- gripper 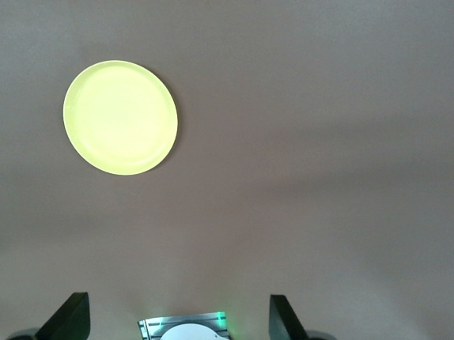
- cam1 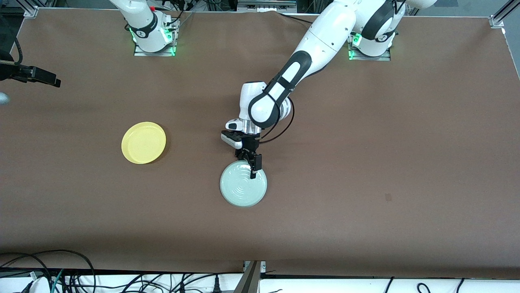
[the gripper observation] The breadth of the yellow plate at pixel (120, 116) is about 18.4cm.
